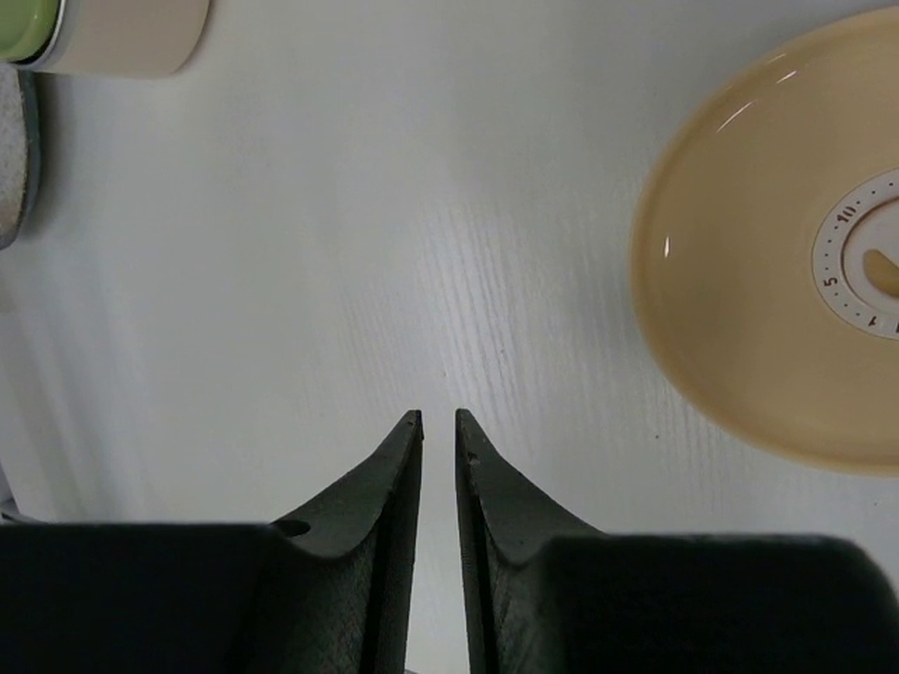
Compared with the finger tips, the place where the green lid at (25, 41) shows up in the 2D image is higher.
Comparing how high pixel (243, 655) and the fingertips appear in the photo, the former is lower.
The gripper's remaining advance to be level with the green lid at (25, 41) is 6.1 inches.
